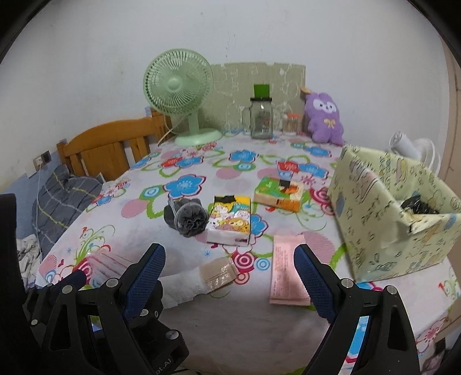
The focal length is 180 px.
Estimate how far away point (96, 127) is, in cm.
70.4
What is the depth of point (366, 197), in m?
0.139
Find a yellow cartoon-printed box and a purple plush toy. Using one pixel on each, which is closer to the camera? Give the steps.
Yellow cartoon-printed box: pixel (228, 227), depth ≈ 20.1 cm
Purple plush toy: pixel (325, 127), depth ≈ 49.9 cm
Depths: 20.1 < 49.9
Answer: yellow cartoon-printed box
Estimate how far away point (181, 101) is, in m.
0.451
